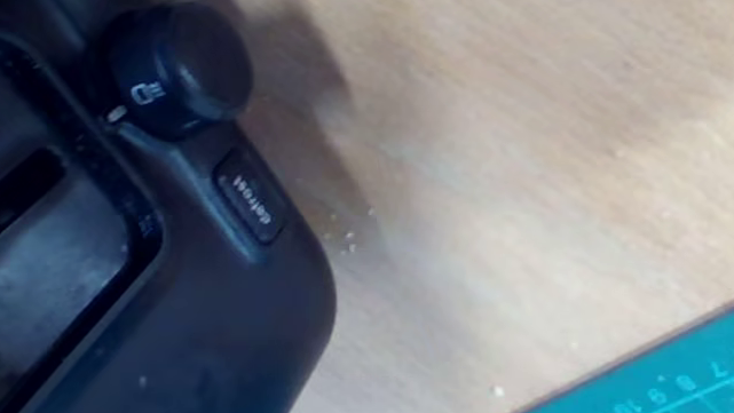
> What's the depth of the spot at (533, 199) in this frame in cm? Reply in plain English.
The camera is 30 cm from the spot at (533, 199).
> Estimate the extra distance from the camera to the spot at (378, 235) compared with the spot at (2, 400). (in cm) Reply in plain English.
Around 13 cm, I think.
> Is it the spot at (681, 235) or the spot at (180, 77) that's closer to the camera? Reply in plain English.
The spot at (180, 77).
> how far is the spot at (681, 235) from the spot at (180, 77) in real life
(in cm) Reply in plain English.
I get 17 cm.
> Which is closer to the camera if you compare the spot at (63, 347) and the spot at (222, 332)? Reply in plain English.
the spot at (63, 347)
